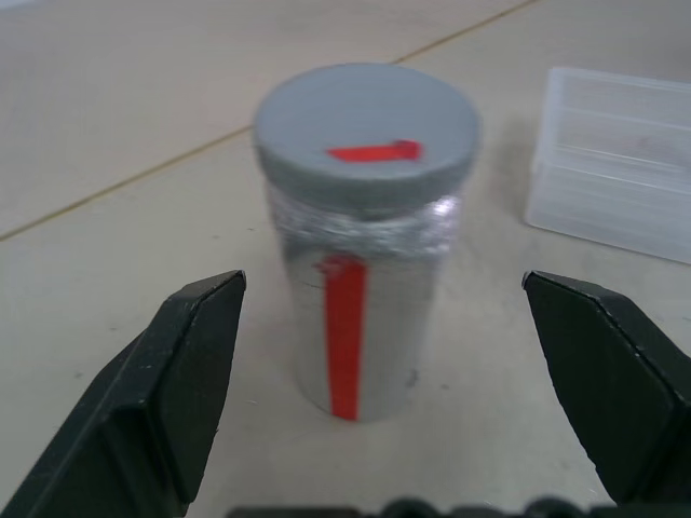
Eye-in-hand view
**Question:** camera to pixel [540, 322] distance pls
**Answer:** ~9.9 cm

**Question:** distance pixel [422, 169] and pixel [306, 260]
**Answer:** ~3.4 cm

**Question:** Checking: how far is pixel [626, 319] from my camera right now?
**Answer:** ~7.2 cm

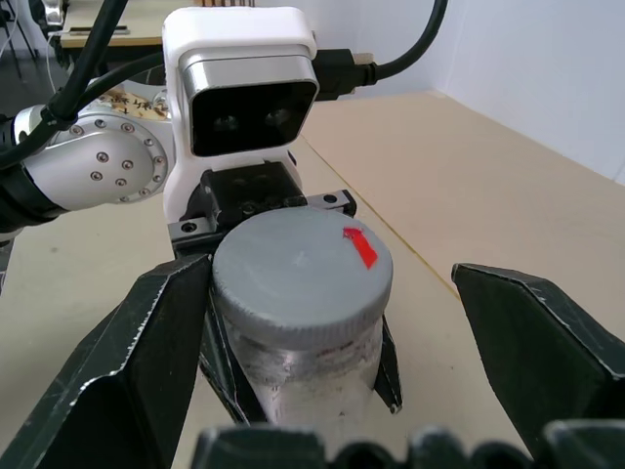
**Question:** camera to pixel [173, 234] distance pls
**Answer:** ~13.3 cm

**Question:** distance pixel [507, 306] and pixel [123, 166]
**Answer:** ~18.9 cm

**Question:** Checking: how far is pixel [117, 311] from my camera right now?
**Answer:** ~6.6 cm

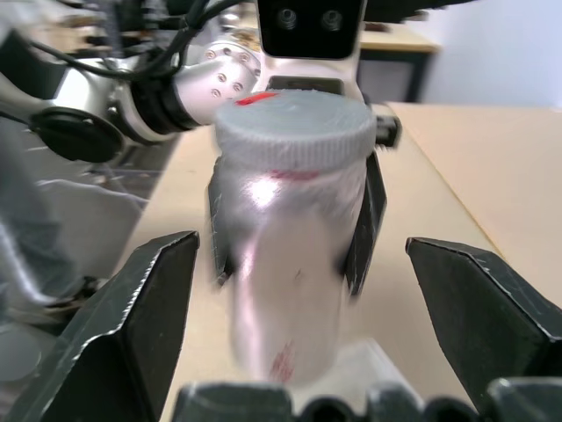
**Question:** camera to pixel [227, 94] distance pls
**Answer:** ~25.3 cm

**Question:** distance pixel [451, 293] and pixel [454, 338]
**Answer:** ~1.1 cm

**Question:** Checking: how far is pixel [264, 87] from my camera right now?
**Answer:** ~16.0 cm

